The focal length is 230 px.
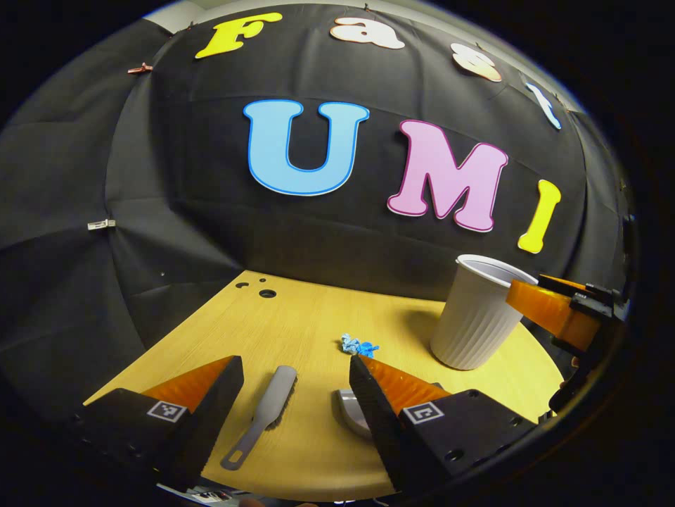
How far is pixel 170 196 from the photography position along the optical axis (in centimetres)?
57.3

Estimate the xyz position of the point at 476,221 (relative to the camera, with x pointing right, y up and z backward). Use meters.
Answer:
(0.417, 0.107, -0.571)

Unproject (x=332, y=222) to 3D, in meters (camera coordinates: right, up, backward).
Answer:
(-0.011, 0.100, -0.629)

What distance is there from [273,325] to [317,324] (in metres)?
0.11

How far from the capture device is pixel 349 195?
0.59 metres

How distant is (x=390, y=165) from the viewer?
553 millimetres

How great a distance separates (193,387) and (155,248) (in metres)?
0.71

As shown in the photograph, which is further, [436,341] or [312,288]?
[312,288]

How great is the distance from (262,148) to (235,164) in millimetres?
101

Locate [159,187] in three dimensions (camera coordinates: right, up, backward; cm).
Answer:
(-56.7, 25.6, -53.3)

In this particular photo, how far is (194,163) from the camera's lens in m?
0.54

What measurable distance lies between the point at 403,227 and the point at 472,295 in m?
0.31

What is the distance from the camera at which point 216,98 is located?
1.478 feet

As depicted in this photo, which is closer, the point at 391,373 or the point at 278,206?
the point at 391,373

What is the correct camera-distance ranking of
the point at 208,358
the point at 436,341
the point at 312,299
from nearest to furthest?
1. the point at 208,358
2. the point at 436,341
3. the point at 312,299

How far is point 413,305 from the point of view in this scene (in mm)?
702

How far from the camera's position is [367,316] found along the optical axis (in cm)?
60.2

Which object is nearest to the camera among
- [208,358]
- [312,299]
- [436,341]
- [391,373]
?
[391,373]

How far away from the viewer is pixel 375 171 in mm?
562

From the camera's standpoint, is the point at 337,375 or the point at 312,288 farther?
the point at 312,288

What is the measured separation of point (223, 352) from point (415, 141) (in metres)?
0.72

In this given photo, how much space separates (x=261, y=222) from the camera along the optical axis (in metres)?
0.64

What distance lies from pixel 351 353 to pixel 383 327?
15.3 centimetres
